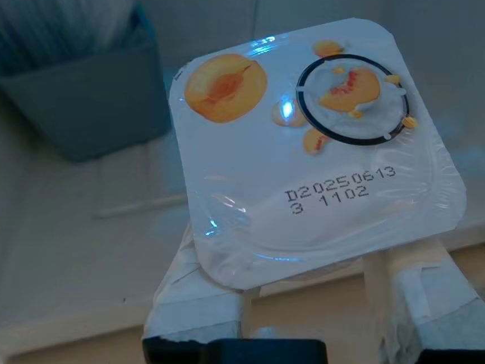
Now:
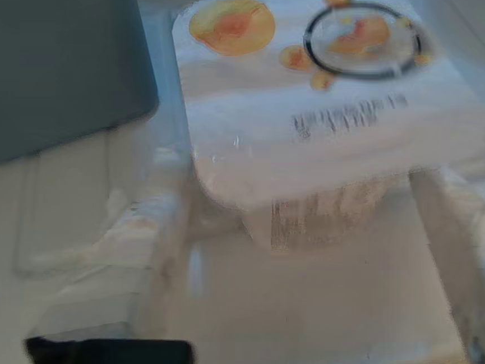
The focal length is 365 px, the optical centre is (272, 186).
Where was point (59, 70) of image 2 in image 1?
[123, 119]
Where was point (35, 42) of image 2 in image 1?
[114, 105]
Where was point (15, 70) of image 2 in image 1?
[101, 119]
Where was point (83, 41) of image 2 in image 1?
[137, 104]
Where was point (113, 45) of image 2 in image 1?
[152, 106]
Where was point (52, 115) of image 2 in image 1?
[115, 144]
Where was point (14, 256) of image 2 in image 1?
[93, 220]
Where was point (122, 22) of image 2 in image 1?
[158, 94]
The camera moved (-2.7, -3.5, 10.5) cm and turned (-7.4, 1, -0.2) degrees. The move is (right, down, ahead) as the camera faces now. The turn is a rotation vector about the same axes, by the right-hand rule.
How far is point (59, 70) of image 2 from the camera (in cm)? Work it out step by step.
Match in image 1: (123, 119)
Lens distortion: small
With the camera's turn undone = (123, 119) rotated by (7.4, -1, 0.2) degrees = (111, 68)
Parallax in x = 111 − 59 = 52 px
Pixels from centre = 111 − 272 = -161 px
Depth = (focal length × move right − pixels from centre × move ahead) ÷ parallax = (365 × (-2.7) − (-161) × 10.5) ÷ 52 = (-985.5 − (-1690.5)) ÷ 52 = 705 ÷ 52 = 13.6 cm
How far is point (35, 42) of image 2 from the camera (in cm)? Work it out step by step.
Match in image 1: (114, 105)
Lens distortion: small
With the camera's turn undone = (114, 105) rotated by (7.4, -1, 0.2) degrees = (100, 52)
Parallax in x = 100 − 35 = 65 px
Pixels from centre = 100 − 272 = -172 px
Depth = (focal length × move right − pixels from centre × move ahead) ÷ parallax = (365 × (-2.7) − (-172) × 10.5) ÷ 65 = (-985.5 − (-1806)) ÷ 65 = 820.5 ÷ 65 = 12.6 cm
